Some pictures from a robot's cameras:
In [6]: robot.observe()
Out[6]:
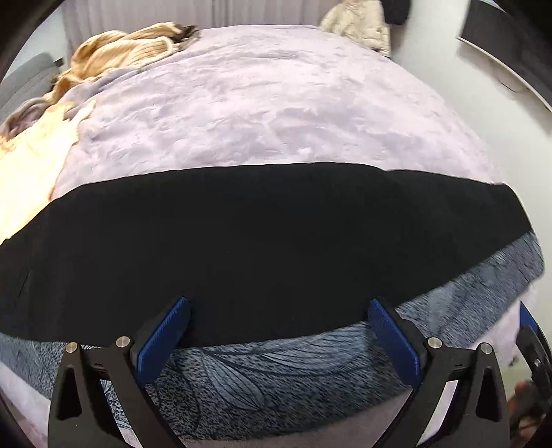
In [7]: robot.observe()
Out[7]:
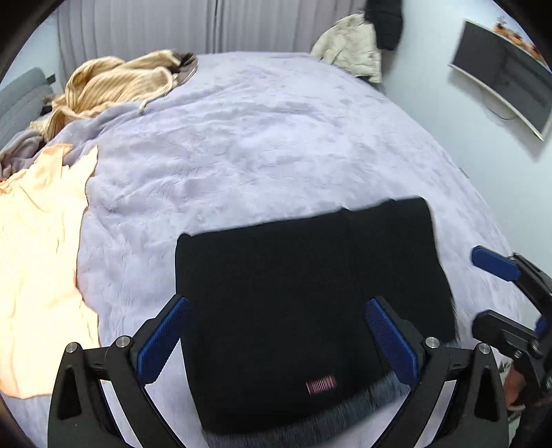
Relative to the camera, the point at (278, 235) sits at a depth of 195 millimeters.
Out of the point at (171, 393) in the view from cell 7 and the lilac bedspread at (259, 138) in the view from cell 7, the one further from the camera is the lilac bedspread at (259, 138) in the view from cell 7.
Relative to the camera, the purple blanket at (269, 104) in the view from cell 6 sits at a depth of 243 millimeters.
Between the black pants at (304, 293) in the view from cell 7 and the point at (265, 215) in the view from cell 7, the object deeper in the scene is the point at (265, 215) in the view from cell 7.
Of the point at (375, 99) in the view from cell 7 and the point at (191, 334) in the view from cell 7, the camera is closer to the point at (191, 334) in the view from cell 7.
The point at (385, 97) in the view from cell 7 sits 647 millimeters from the camera.
